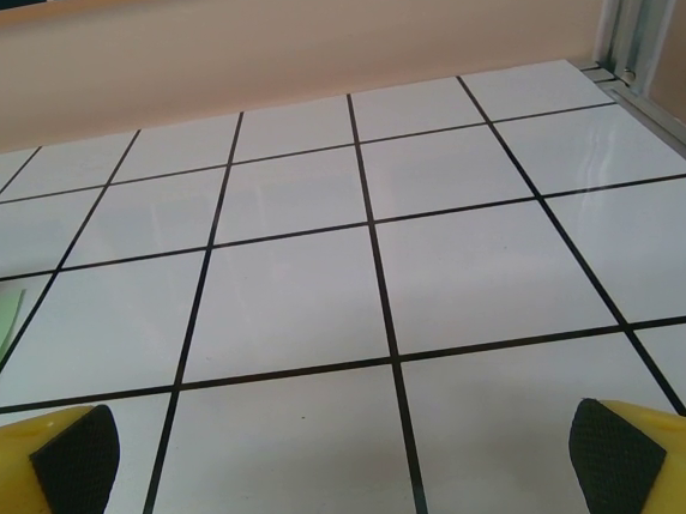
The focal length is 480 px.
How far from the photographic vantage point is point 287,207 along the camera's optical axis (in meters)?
0.309

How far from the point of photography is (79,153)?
42.0cm

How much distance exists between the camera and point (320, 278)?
0.836ft

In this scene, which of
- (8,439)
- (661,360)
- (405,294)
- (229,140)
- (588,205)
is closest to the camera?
(8,439)

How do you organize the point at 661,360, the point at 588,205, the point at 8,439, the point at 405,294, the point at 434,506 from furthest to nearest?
1. the point at 588,205
2. the point at 405,294
3. the point at 661,360
4. the point at 434,506
5. the point at 8,439

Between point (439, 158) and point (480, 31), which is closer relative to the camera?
point (439, 158)

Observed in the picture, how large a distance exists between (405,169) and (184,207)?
15.6 cm

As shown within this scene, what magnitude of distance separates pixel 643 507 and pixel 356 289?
17.7 cm

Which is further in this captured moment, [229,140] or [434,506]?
[229,140]

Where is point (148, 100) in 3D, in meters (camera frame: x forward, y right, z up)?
(0.454, -0.190, 0.153)

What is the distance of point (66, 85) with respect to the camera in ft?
1.456

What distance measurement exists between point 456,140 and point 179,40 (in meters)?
0.271

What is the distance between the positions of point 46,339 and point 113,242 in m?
0.081

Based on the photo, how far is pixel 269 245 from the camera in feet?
0.926

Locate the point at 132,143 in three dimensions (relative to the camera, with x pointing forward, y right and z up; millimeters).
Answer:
(423, -191, 103)

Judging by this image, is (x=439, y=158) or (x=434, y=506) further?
(x=439, y=158)

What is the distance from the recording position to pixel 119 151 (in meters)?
0.412

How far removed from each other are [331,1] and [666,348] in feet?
1.219

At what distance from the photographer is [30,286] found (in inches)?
11.24

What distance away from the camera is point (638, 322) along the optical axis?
0.674ft

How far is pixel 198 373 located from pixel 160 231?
0.418ft

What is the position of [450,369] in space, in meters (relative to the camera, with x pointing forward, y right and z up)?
(0.201, 0.045, -0.048)

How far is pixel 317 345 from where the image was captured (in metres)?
0.221
